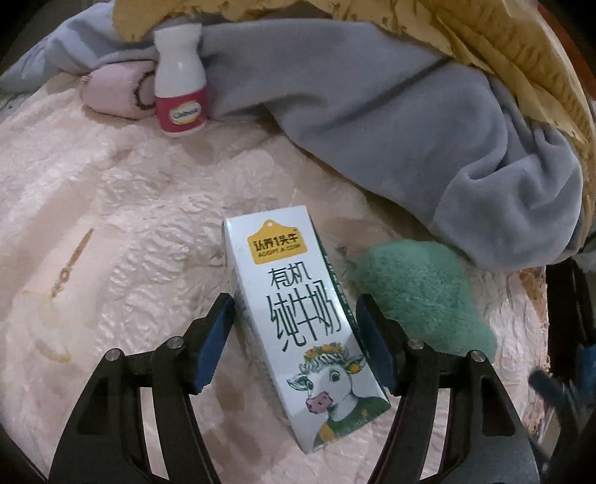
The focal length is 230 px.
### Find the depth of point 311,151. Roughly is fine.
~16 cm

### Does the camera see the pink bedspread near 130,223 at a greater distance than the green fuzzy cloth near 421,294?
yes

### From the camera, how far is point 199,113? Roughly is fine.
~17 cm

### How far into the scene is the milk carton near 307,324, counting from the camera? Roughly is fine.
~9 cm

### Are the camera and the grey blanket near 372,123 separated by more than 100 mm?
yes

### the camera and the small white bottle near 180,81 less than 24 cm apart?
yes

